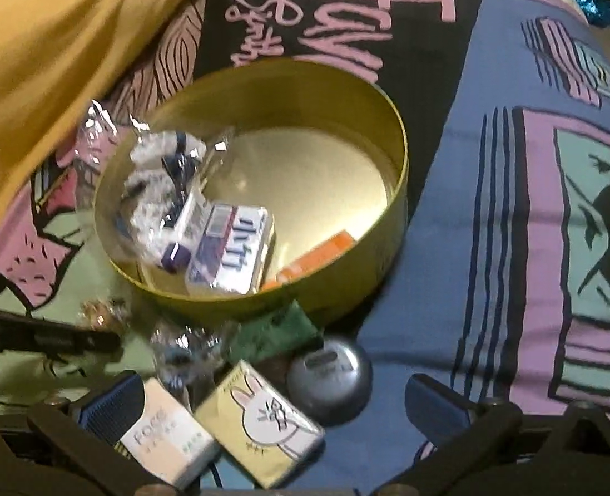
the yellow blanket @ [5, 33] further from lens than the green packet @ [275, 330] Yes
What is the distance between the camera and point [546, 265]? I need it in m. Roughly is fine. Roughly 0.30 metres
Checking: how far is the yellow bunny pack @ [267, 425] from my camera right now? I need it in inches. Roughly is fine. Roughly 10 inches
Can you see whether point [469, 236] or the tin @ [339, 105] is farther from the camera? The tin @ [339, 105]
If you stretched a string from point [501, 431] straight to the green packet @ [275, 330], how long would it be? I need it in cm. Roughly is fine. Roughly 21 centimetres
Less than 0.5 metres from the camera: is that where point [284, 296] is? Yes
